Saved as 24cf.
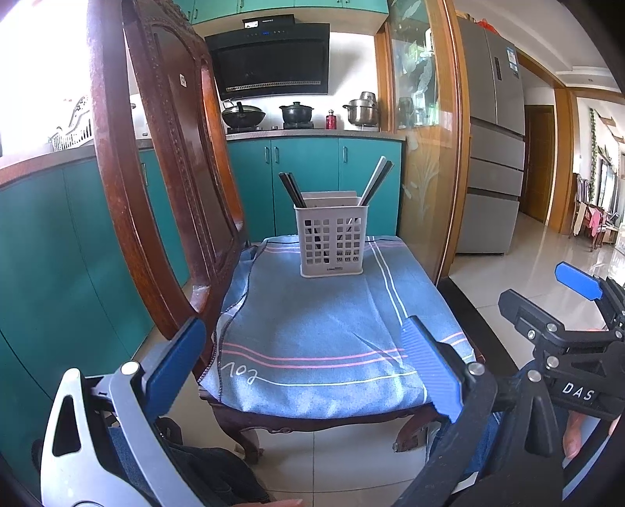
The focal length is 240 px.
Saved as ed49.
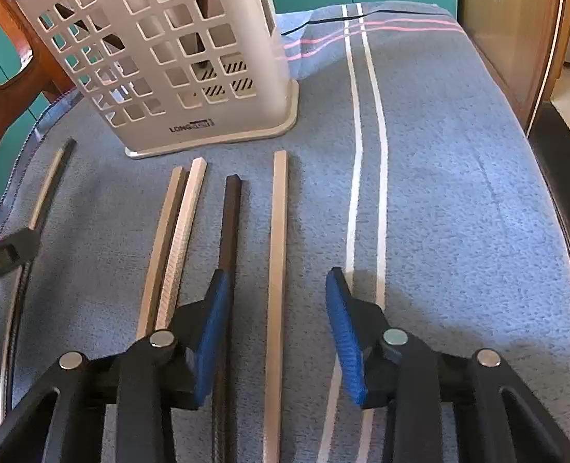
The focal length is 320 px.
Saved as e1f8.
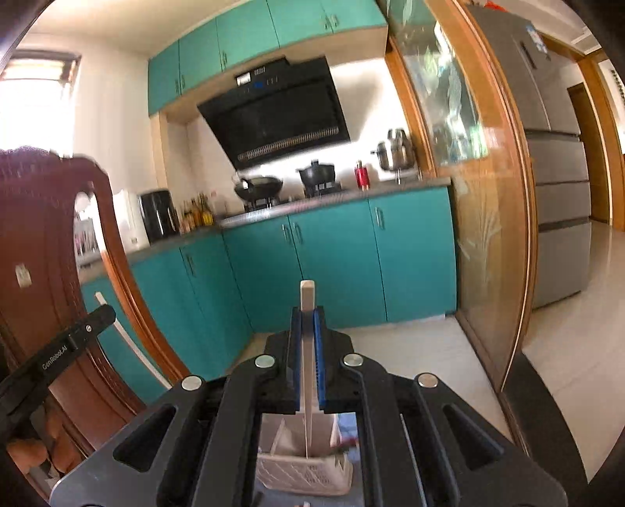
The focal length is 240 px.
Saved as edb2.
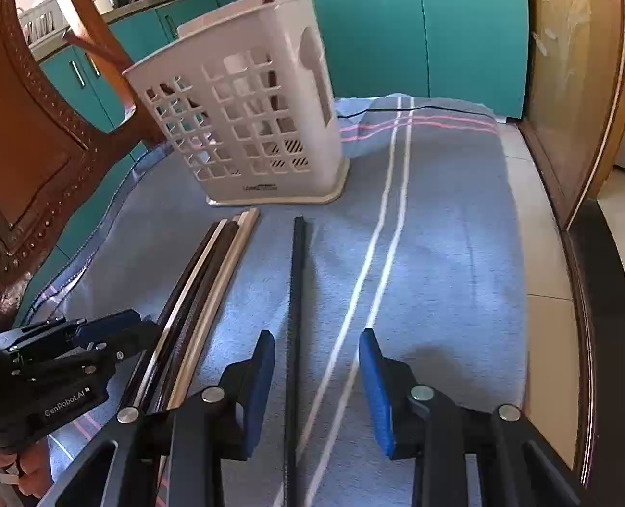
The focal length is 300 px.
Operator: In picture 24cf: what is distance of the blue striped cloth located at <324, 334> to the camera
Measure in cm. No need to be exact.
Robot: 35 cm or so.
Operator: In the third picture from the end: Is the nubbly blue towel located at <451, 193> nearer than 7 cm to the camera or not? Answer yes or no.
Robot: no
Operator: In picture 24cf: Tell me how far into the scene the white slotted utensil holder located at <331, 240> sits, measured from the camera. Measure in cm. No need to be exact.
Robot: Maybe 47 cm.
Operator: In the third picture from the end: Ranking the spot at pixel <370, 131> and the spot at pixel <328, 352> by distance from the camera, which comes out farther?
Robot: Farther: the spot at pixel <370, 131>
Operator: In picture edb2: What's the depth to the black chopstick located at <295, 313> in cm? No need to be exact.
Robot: About 17 cm.
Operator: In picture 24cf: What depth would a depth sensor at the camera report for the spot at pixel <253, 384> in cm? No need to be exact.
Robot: About 25 cm from the camera.
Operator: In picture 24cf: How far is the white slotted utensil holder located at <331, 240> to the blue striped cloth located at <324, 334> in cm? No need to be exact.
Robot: Approximately 19 cm.
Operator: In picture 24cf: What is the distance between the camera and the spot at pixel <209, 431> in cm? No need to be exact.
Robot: Roughly 51 cm.
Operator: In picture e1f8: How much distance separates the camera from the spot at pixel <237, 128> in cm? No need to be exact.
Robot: I'd say 140 cm.
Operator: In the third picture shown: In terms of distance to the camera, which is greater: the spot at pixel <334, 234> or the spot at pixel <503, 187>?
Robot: the spot at pixel <334, 234>
